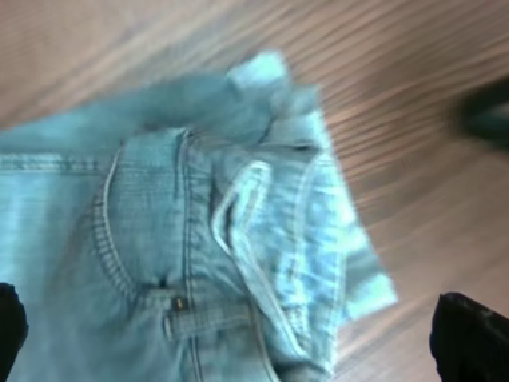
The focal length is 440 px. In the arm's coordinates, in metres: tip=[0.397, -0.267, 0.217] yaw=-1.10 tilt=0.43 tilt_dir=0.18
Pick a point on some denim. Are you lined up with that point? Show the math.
Denim: pixel (151, 206)
Spot straight below the gripper: (188, 192)
Offset right in the image ≈ -0.023 m
Offset up in the image ≈ -0.010 m
Image right, in the arm's axes = (cos(yaw), sin(yaw)) = (cos(-1.10), sin(-1.10)) = (0.454, -0.891)
Image up, in the arm's axes = (-sin(yaw), cos(yaw)) = (0.891, 0.454)
Move = offset right * image right + offset up * image up = -0.023 * (0.454, -0.891) + (-0.010) * (0.891, 0.454) = (-0.019, 0.016) m
Goal = tip + move = (0.397, -0.267) + (-0.019, 0.016) = (0.378, -0.251) m
Distance to move = sqrt((-0.019)^2 + 0.016^2) = 0.025 m
Lined up (within 0.02 m)? 0.025 >= 0.02, so no
